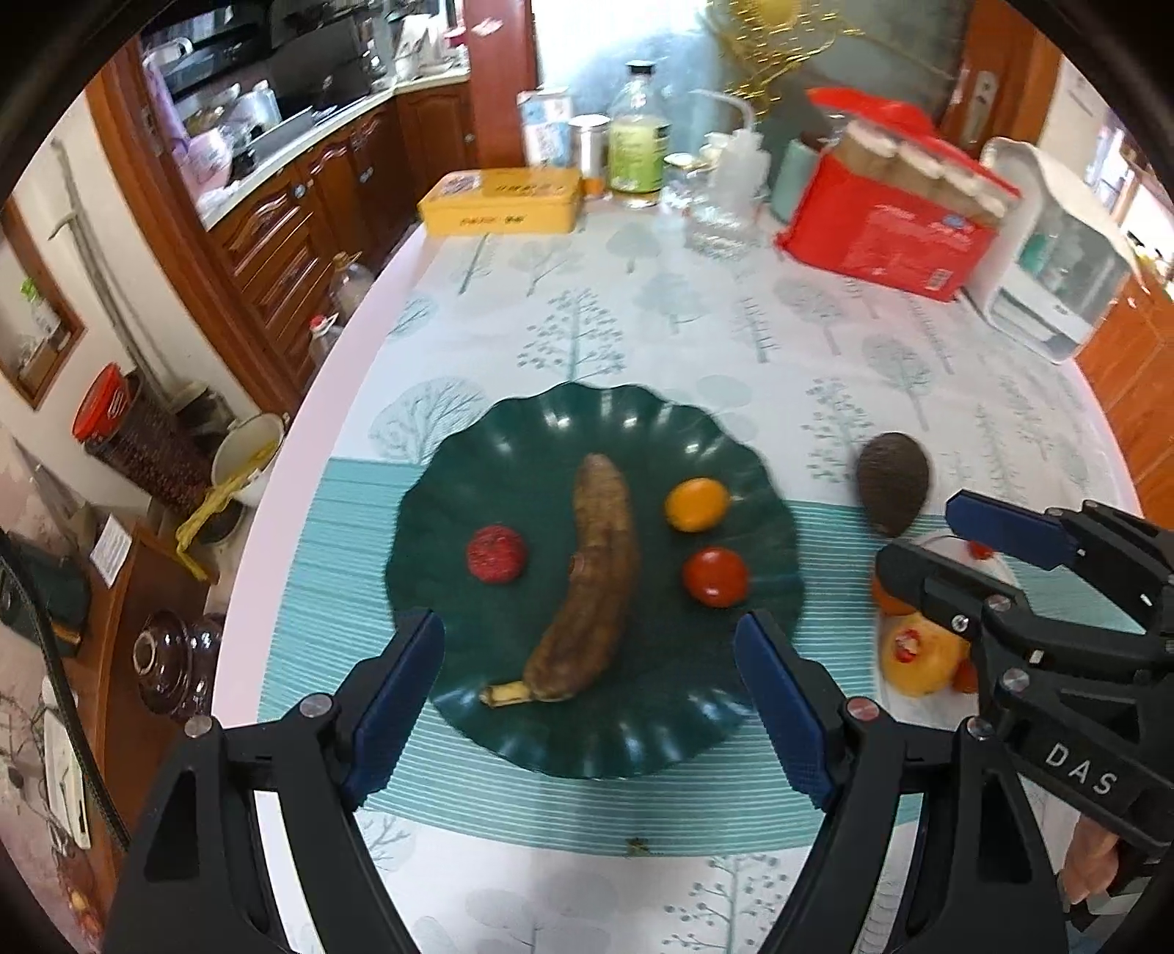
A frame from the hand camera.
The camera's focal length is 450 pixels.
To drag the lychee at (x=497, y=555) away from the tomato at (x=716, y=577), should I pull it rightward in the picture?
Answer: No.
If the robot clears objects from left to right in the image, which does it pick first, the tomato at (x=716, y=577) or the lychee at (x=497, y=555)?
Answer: The lychee.
